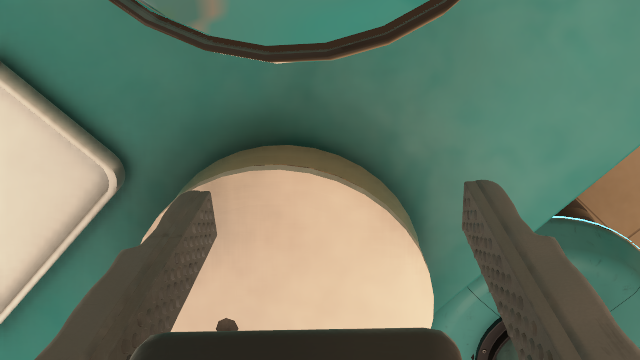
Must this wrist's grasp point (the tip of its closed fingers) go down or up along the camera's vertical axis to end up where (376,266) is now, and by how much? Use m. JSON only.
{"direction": "down", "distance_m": 0.023}

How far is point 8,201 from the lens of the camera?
234 mm

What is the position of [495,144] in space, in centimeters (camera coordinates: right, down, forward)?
(7.3, -1.5, 21.5)

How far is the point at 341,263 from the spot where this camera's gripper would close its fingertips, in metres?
0.035

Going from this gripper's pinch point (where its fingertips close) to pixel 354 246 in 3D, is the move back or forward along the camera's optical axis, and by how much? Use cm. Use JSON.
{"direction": "forward", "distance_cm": 2.4}

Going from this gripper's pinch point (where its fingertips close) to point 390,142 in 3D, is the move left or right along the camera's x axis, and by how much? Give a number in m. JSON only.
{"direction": "right", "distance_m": 0.024}

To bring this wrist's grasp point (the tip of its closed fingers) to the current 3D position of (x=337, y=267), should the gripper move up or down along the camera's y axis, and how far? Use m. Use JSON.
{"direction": "down", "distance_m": 0.024}

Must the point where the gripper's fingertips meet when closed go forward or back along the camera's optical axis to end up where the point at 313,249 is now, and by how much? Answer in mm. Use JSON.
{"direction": "forward", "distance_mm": 25}

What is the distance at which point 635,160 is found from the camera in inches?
39.36

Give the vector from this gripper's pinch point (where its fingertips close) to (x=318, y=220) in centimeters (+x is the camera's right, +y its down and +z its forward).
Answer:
(-0.6, 0.5, 2.1)

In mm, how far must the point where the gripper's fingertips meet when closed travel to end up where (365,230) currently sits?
26

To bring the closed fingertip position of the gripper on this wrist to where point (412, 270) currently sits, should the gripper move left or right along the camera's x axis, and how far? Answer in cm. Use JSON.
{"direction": "right", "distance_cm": 3.0}

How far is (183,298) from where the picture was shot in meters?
0.138

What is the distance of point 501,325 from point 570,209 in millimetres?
244

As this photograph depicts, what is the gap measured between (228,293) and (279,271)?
2.3 cm

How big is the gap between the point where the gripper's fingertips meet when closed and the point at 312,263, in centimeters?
3.6

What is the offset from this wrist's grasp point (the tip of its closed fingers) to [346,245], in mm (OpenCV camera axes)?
(5, 15, 24)

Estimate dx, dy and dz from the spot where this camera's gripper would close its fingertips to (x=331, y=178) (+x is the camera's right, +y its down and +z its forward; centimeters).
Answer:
(-0.1, -1.0, 2.0)

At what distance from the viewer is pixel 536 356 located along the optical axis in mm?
99

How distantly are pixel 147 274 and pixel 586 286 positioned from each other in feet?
0.319
